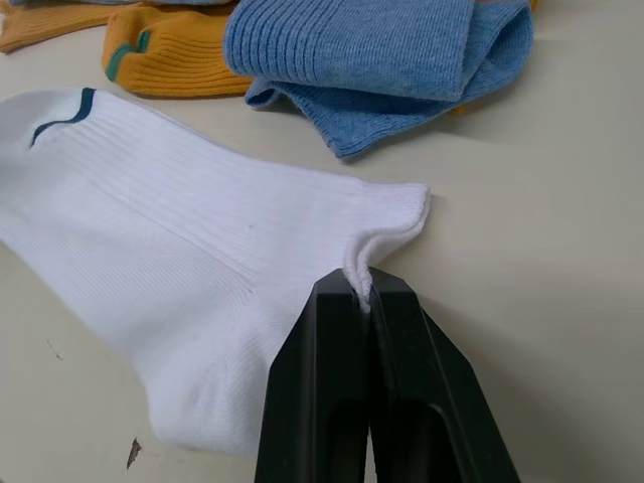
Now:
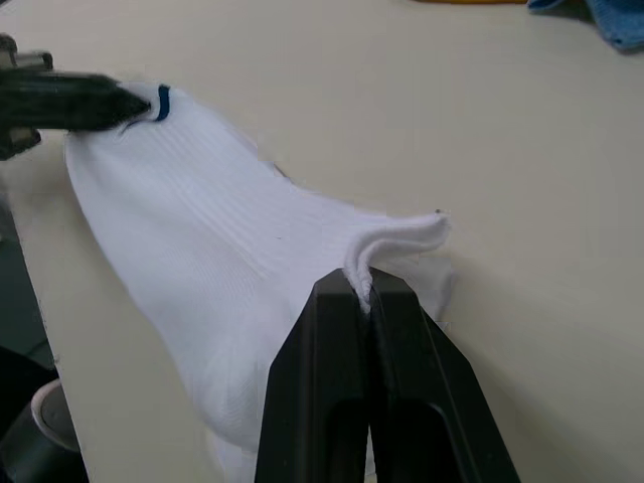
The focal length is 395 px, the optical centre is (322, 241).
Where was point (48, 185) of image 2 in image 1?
out of view
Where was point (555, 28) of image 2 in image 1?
[278, 128]
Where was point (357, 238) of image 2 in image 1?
moved
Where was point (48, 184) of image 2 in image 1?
out of view
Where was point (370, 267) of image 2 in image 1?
on the gripper
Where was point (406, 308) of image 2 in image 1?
on the gripper
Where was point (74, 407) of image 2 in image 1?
out of view
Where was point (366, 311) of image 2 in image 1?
on the gripper
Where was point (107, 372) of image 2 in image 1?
out of view
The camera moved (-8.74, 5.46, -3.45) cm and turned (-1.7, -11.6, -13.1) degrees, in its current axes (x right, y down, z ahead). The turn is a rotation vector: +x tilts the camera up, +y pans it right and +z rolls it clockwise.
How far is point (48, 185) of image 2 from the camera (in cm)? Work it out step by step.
Match in image 1: out of view, so can't triangulate
Estimated depth ≈ 25.7 cm
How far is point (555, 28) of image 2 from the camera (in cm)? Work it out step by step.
Match in image 1: (278, 128)
Lens distortion: small
With the camera's turn undone = (278, 128) rotated by (1.7, 11.6, 13.1) degrees = (386, 117)
Parallax in x = 386 − 555 = -169 px
Pixels from centre = 386 − 322 = 64 px
Depth = (focal length × move right − pixels from centre × move ahead) / parallax = (395 × (-8.74) − 64 × (-3.45)) / (-169) = (-3452.3 − (-220.8)) / (-169) = -3231.5 / (-169) = 19.1 cm
